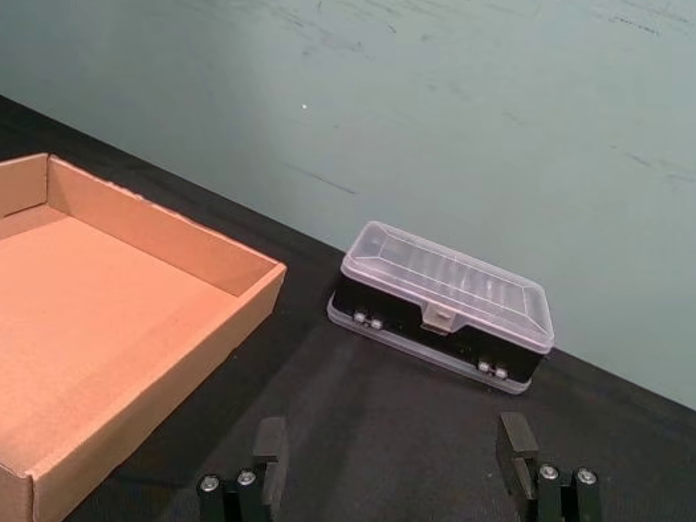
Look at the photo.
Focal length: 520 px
Estimate depth: the spot at pixel [546, 168]. [centimeters] A rough figure will do. Say it as you would aloud.
Sixty-four centimetres.
What margin of depth does the spot at pixel [224, 90] have over the spot at pixel [431, 49], in centimeters? A rough figure will do. Say it as you would aloud.
Twelve centimetres.
What is the distance between the spot at pixel [546, 168] and the spot at pixel [15, 289], measured point to point, in centimeters? A rough figure will do. Say it as you would aloud.
Fifty-seven centimetres.
Please report the distance between the lens and the spot at pixel [58, 370]. [centimeters] A rough figure will do. Say it as you would aloud.
Twenty-seven centimetres.
